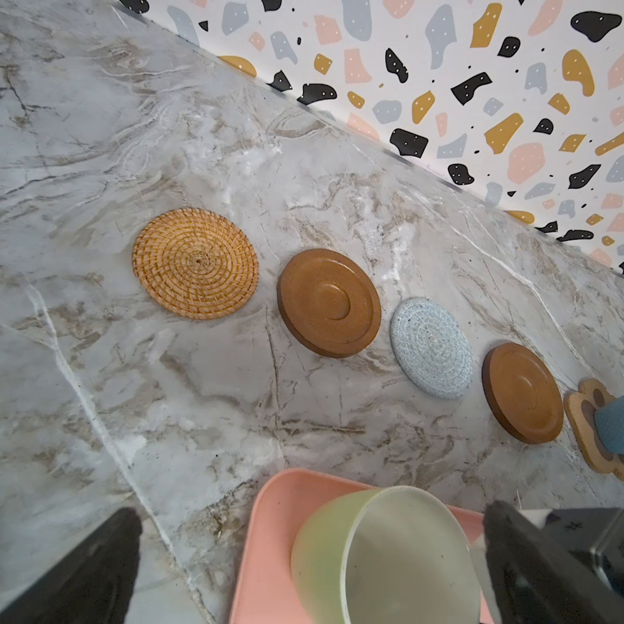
[INFO] the brown wooden coaster at column 328, row 297 offset from gripper (L/R) (cm; positive means right): 2.2
[INFO] the blue-grey coaster at column 432, row 349 lateral side relative to the gripper: right
[INFO] the brown wooden coaster at column 328, row 297 offset from the fingertips along pointing direction (cm): 26.4
[INFO] tool-frame planar TCP move to the cream woven round at column 193, row 252 (cm; count right and down as positive): -10.1, -0.5
[INFO] the blue-grey coaster at column 432, row 349 depth (from camera) (cm): 37.5
[INFO] the cream woven round at column 193, row 252 forward distance from tips along the gripper's axis (cm): 24.8
